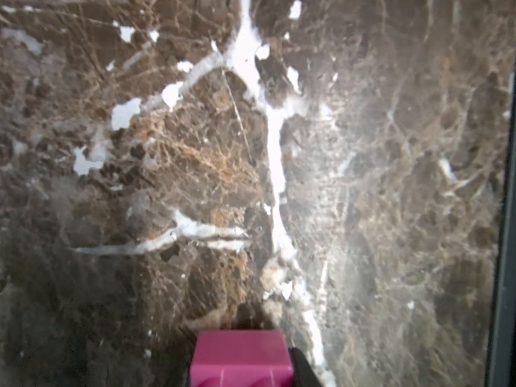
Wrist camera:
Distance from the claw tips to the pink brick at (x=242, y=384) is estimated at 1.6 centimeters.
